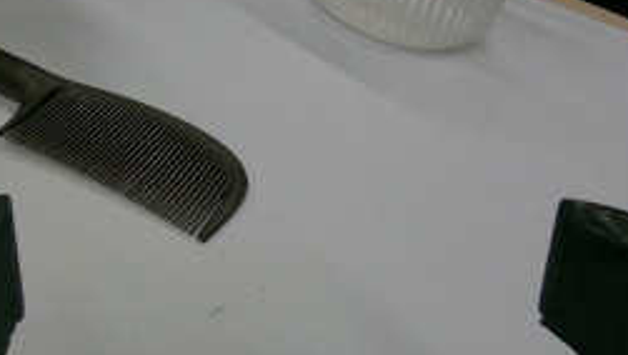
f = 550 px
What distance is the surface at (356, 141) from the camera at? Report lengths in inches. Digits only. 10.6
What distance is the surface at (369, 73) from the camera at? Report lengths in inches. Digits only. 12.6
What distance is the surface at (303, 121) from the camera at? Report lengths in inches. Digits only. 10.8
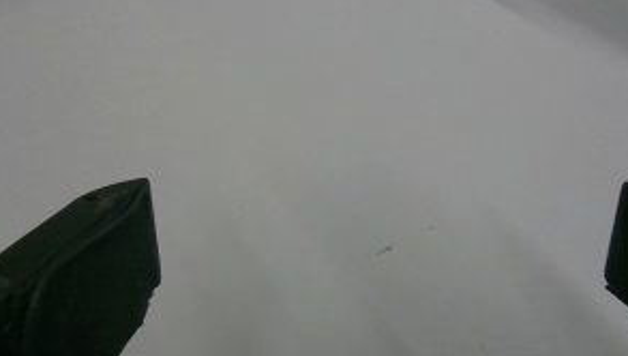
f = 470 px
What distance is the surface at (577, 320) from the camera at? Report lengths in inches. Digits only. 5.6
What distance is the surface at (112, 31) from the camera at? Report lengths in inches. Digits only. 9.6
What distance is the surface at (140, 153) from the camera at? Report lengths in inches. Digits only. 7.5
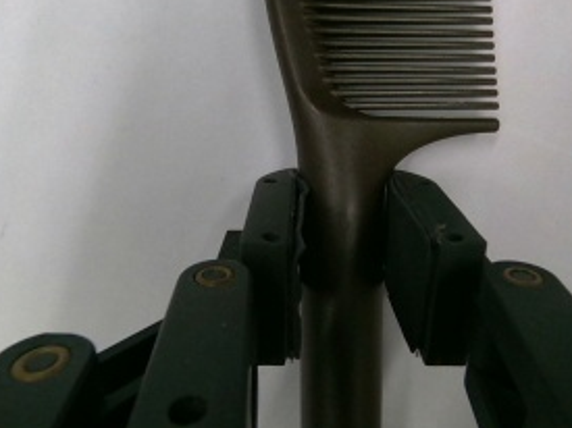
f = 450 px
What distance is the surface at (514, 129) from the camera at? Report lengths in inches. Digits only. 4.1
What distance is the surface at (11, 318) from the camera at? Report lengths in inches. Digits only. 4.8
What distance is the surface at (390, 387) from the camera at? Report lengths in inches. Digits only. 4.6
